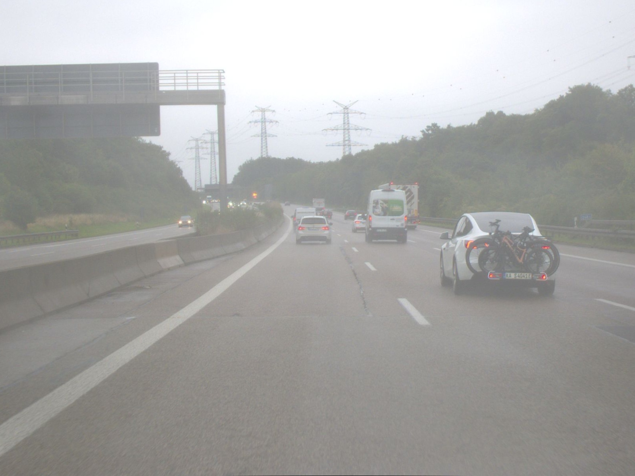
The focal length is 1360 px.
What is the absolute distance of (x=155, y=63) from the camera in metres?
65.7

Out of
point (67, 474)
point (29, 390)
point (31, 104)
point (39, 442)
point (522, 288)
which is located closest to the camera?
point (67, 474)

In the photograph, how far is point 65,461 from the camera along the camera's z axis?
28.4 ft

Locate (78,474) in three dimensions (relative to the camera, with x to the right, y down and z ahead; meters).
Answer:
(-1.40, 1.38, 7.99)

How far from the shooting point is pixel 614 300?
955 inches

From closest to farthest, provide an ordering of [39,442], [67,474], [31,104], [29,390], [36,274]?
[67,474] → [39,442] → [29,390] → [36,274] → [31,104]

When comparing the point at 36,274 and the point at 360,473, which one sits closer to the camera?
the point at 360,473

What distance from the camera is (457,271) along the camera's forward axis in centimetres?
2372

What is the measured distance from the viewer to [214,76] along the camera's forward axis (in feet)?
211

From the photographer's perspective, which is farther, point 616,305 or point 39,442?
point 616,305

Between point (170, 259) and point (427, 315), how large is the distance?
56.8ft

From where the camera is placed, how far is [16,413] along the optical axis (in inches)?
421

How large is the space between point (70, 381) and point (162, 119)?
2102 inches

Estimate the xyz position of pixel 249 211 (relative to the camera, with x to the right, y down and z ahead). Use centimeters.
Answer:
(-300, -116, 6030)

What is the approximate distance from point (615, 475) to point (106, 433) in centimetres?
364

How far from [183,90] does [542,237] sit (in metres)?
42.2

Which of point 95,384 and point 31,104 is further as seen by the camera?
point 31,104

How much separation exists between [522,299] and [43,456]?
15538 mm

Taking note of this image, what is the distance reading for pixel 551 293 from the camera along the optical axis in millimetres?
23163

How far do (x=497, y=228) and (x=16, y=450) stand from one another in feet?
52.5

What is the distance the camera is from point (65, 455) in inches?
342

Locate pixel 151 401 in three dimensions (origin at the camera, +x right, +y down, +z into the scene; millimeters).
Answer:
(-1385, 1353, 11361)

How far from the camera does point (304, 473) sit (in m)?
8.15
